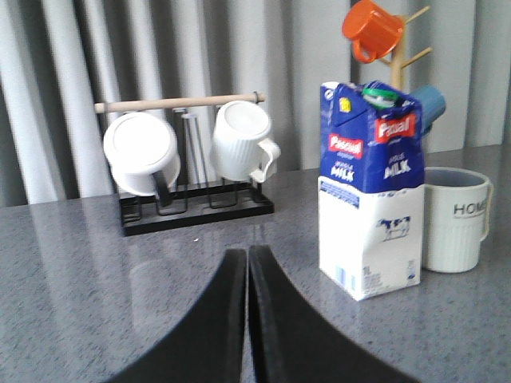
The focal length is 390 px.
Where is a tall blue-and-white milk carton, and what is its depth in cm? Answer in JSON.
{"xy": [371, 171], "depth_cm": 32.9}
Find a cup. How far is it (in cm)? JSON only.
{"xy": [458, 193], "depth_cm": 38.0}
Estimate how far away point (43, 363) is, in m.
0.312
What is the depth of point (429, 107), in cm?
68.2
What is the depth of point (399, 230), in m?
0.351
